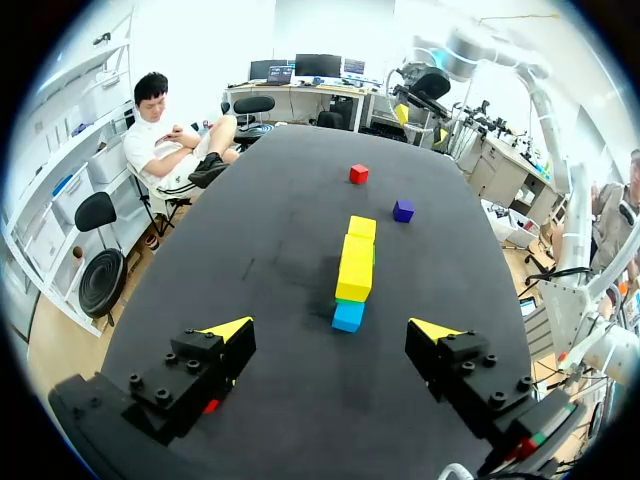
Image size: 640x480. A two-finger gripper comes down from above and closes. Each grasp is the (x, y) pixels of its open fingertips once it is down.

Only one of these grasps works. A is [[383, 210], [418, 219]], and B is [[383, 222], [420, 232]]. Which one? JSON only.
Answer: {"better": "A", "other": "misses"}

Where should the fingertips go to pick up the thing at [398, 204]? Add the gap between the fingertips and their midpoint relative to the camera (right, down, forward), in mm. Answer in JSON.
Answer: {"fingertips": [[388, 212], [413, 216]], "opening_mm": 53, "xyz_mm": [140, -59, 389]}

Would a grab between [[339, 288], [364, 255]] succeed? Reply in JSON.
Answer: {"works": false, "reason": "too_narrow"}

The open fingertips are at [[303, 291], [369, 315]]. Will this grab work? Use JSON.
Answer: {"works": false, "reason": "off_balance"}

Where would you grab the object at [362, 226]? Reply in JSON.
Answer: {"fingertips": [[330, 260], [376, 269]]}

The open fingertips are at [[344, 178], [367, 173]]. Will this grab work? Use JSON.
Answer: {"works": true}

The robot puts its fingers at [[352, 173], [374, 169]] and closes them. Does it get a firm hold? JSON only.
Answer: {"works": false, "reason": "finger_hits_object"}

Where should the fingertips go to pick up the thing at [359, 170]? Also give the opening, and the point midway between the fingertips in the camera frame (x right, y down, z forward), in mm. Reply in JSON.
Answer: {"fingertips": [[345, 173], [367, 183]], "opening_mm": 59, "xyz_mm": [59, -149, 456]}

